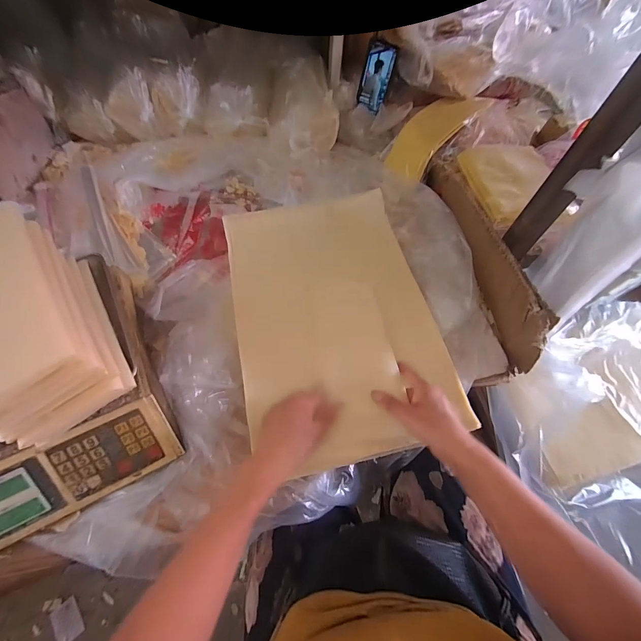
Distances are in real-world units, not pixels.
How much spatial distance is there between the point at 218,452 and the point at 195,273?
315 mm

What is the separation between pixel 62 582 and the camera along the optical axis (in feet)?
2.274

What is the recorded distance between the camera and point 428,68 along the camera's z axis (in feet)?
2.165

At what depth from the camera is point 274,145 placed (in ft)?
2.333

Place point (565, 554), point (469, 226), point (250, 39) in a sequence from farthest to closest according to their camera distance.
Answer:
point (250, 39)
point (469, 226)
point (565, 554)

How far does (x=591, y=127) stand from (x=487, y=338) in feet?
1.038

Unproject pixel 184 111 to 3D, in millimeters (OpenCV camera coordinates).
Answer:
(-316, -485, 698)

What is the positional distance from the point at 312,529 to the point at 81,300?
1.396 ft

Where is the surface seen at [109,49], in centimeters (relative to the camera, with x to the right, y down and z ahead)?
(-55.4, -71.1, 78.8)

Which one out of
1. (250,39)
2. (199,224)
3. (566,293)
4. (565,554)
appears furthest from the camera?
(250,39)

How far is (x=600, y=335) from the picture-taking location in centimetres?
64.5

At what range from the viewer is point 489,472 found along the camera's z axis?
12.16 inches

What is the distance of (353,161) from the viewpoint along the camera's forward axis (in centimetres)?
73.1

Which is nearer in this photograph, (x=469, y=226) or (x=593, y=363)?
(x=469, y=226)

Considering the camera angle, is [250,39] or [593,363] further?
[250,39]

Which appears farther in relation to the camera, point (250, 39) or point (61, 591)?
point (250, 39)

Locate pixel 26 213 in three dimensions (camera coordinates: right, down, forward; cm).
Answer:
(-58.4, -21.2, 59.6)

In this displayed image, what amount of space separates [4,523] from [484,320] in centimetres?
73.8

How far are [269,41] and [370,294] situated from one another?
818mm

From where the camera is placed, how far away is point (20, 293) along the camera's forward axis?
1.034 feet

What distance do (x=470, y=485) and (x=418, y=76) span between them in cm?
80.3

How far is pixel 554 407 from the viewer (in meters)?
0.528

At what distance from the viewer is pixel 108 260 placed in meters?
0.537
